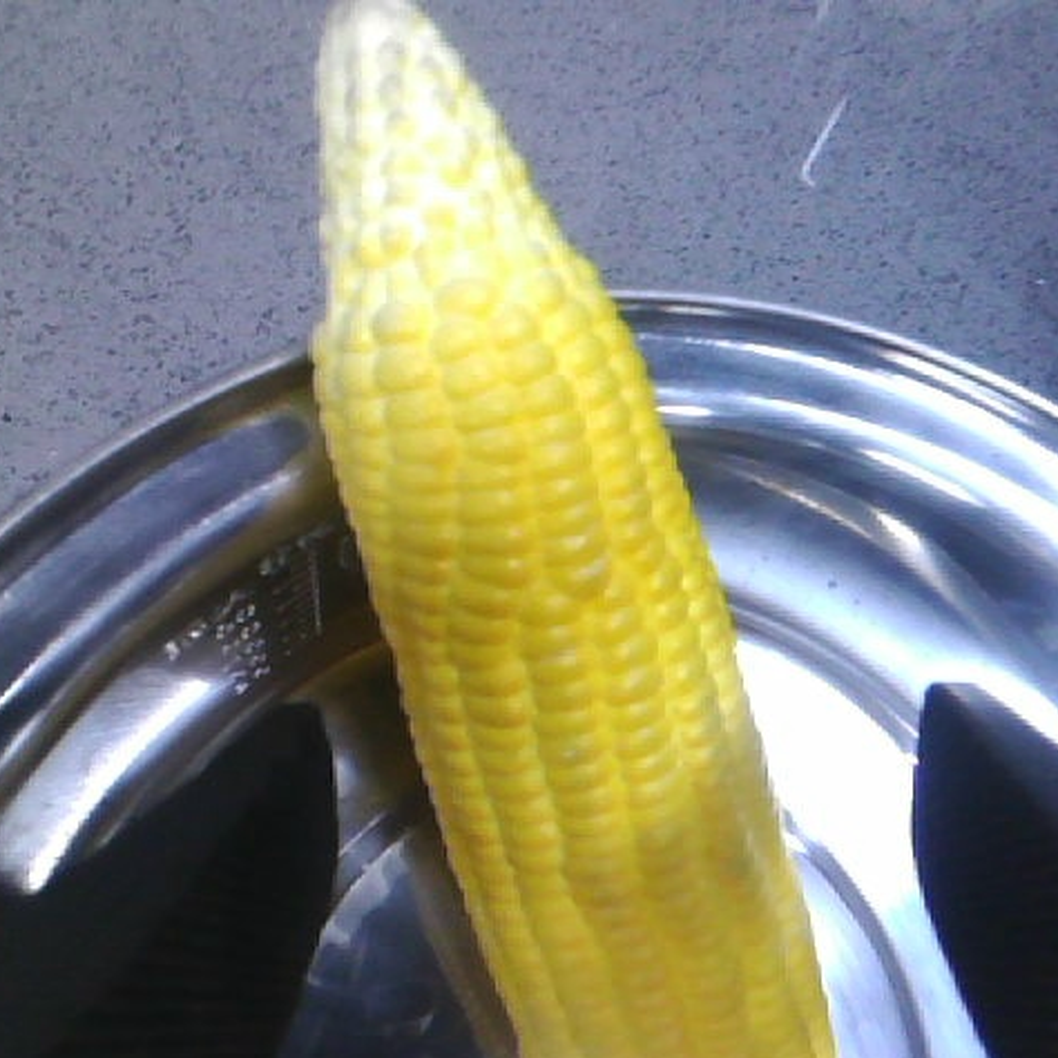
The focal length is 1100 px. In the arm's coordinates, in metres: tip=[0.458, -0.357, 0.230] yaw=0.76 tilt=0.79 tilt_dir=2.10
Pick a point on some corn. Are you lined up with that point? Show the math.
Corn: at (545, 590)
Spot straight below the gripper: (592, 796)
Offset right in the picture ≈ -0.009 m
Offset up in the picture ≈ 0.021 m
Picture right, in the arm's axes = (cos(yaw), sin(yaw)) = (cos(0.76), sin(0.76)) = (0.725, 0.689)
Picture up, in the arm's axes = (-sin(yaw), cos(yaw)) = (-0.689, 0.725)
Move = offset right × picture right + offset up × picture up = -0.009 × (0.725, 0.689) + 0.021 × (-0.689, 0.725) = (-0.021, 0.009) m
New position = tip + move = (0.458, -0.357) + (-0.021, 0.009) = (0.437, -0.348) m
Length of the move = √((-0.021)² + 0.009²) = 0.023 m
Lined up (within 0.02 m)? 0.023 ≥ 0.02, so no
